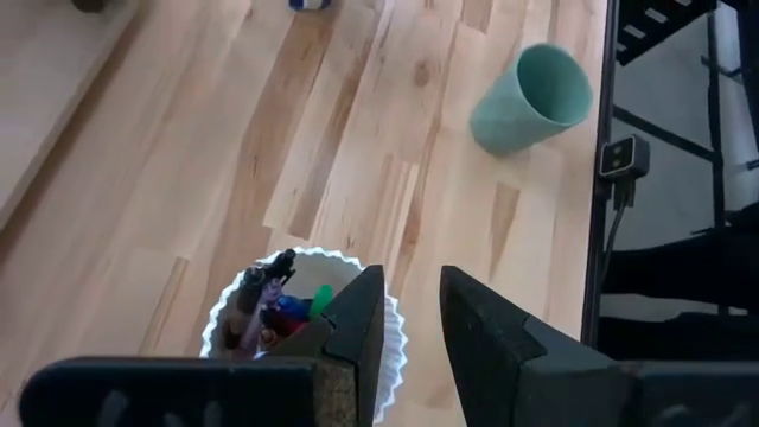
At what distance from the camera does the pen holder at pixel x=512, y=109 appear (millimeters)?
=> around 369 mm
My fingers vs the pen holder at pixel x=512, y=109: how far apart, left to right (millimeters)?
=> 115 mm right
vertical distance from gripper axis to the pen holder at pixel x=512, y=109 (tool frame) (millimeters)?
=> 26 mm up
